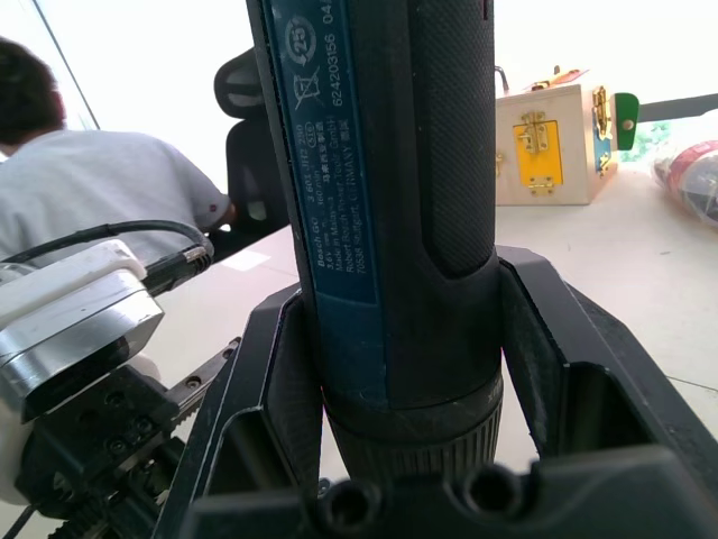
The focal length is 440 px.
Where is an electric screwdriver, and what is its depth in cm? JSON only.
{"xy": [379, 96], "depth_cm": 5.8}
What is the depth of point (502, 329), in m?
0.082
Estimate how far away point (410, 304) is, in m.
0.070
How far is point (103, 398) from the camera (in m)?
0.137
